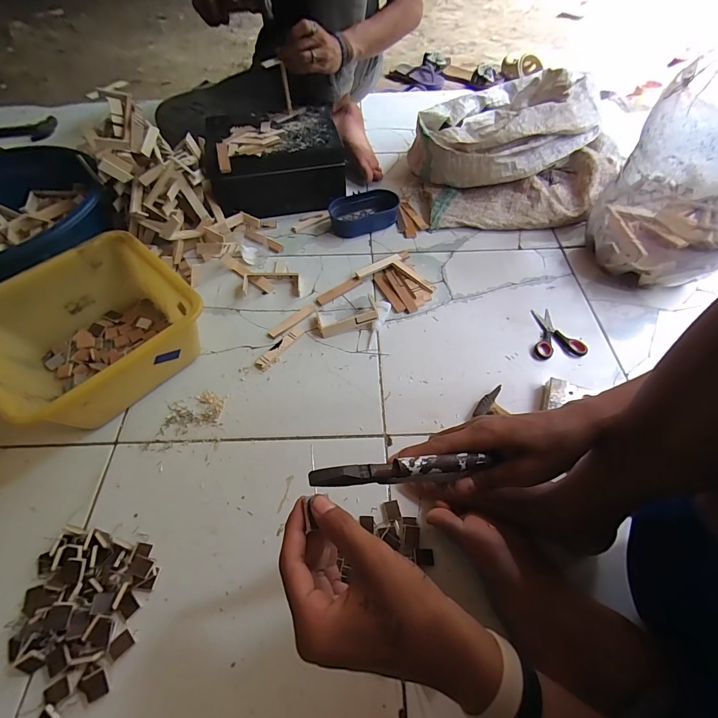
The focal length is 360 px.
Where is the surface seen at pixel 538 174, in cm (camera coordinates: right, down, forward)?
(39.4, -40.4, 79.1)

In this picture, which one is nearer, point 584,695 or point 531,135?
point 584,695

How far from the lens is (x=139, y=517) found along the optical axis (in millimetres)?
470

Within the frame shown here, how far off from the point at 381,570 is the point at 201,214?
75.0 centimetres

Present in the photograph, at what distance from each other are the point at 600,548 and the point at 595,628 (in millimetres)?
92

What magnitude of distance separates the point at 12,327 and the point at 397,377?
0.607 m

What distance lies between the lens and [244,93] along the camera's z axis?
949 millimetres

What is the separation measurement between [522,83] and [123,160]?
93.2cm

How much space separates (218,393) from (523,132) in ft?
2.473

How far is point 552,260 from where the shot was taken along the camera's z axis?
747mm

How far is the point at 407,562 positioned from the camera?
22.7cm

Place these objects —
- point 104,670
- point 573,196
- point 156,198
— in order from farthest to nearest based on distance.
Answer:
point 573,196 > point 156,198 > point 104,670

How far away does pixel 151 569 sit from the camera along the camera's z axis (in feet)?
1.408

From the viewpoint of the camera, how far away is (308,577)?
239 millimetres

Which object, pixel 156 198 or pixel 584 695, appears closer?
pixel 584 695

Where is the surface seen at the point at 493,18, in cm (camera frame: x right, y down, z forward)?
(64.1, -162.0, 171.7)

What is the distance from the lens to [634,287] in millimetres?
685

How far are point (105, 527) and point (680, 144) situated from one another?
93.3 centimetres

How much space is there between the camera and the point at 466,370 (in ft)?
1.972

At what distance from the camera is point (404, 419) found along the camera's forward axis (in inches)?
21.71

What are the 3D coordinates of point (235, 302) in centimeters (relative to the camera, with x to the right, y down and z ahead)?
(-23.3, -10.6, 67.8)

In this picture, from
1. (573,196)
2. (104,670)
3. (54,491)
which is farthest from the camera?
(573,196)

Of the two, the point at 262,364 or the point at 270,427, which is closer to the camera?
the point at 270,427
